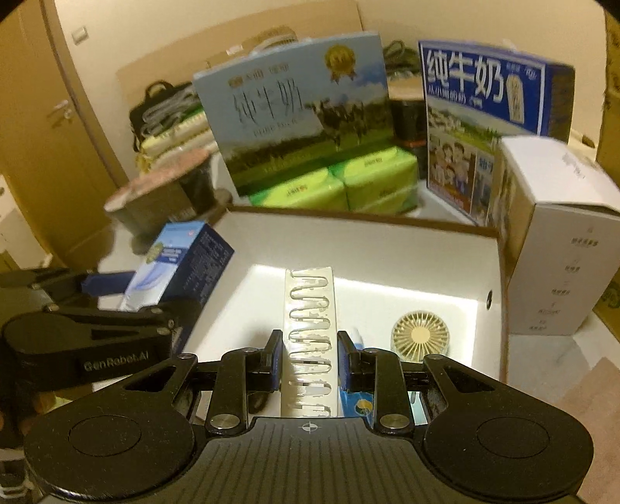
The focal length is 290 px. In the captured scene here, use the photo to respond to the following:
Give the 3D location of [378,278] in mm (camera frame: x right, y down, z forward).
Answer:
(88, 12, 358)

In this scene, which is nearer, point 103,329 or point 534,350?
point 103,329

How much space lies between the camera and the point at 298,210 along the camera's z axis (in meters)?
0.33

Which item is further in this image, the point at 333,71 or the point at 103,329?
the point at 333,71

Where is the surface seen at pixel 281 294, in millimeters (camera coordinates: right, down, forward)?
(-38, 36, 397)

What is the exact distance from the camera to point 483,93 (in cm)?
26.7

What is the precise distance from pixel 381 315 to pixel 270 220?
17.9 cm

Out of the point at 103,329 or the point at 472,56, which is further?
the point at 472,56

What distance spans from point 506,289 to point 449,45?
0.33 meters

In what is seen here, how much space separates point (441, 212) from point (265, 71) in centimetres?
35.3

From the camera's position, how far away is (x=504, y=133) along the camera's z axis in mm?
272

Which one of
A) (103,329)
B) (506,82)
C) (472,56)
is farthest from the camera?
(472,56)

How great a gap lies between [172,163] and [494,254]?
49.2 centimetres

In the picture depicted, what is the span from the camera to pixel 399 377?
7.7cm

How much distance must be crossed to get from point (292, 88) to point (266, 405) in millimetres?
394

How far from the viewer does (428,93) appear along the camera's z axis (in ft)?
1.19

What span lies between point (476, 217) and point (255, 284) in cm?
36.0

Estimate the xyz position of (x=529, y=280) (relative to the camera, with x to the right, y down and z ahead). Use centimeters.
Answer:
(20.6, 1.1, 21.3)

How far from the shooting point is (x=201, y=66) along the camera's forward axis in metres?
1.07

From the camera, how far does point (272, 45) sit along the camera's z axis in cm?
98.5

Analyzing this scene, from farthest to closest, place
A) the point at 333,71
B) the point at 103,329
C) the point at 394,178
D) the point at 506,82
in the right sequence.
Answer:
the point at 394,178, the point at 333,71, the point at 506,82, the point at 103,329

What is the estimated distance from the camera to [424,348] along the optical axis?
26.3cm

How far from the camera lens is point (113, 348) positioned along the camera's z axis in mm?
102
